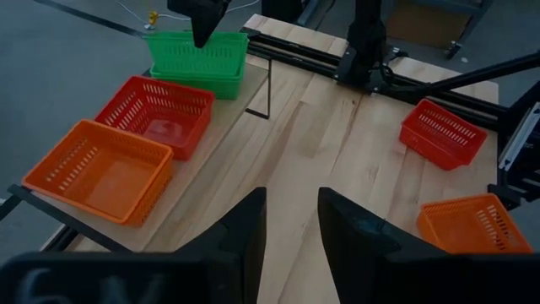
According to the camera on the gripper, do we move up or down to point at the top green basket located at 180,59?
=> up
From fingertips to the orange basket located at 104,172, what's the distance?
=> 402 millimetres
Advance the TCP 200 millimetres along its approach direction: would it remain short of the top green basket located at 180,59? (yes/no)
=> yes
From the jaws, how far left or right is the top green basket located at 180,59?
=> left: 162 millimetres
